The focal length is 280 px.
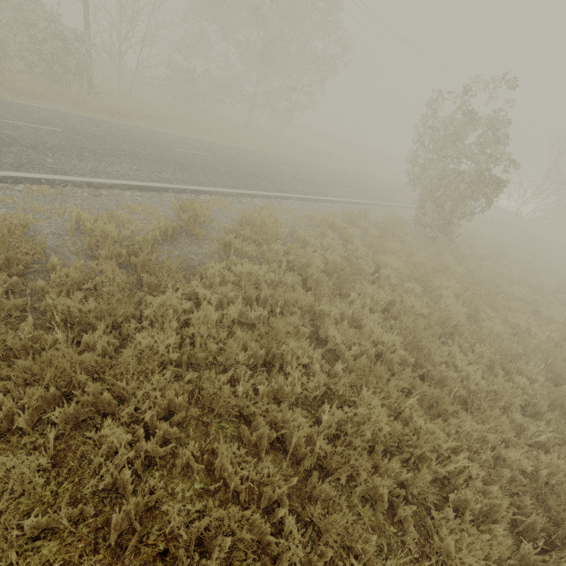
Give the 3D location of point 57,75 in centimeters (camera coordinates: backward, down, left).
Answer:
(-1334, -977, 1065)

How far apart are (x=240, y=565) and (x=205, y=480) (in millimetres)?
714

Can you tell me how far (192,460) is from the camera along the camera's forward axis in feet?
9.05

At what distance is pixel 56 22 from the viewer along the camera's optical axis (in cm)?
1327

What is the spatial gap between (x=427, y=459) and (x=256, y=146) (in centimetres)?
1963

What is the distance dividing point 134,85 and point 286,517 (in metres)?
30.8

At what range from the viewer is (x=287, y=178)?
13.0 metres

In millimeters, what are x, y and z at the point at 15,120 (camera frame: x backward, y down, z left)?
(-8023, -4601, 7585)

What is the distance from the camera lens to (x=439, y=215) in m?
11.4

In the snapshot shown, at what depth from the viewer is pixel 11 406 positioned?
100 inches

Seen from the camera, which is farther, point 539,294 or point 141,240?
point 539,294

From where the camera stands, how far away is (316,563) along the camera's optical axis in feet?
7.61

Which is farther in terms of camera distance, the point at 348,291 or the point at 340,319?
the point at 348,291

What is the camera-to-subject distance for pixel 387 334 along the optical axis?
5094 millimetres

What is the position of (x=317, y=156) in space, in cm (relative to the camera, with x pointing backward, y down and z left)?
(-2306, -1034, -285)

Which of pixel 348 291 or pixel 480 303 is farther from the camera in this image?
pixel 480 303

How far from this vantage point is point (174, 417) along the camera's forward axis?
9.78ft

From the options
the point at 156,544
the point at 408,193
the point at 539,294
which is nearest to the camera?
the point at 156,544

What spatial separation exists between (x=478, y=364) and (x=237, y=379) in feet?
15.8

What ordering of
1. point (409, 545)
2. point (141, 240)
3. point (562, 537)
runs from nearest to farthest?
point (409, 545)
point (562, 537)
point (141, 240)

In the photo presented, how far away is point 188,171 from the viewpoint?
9.34 metres

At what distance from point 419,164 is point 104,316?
48.7ft
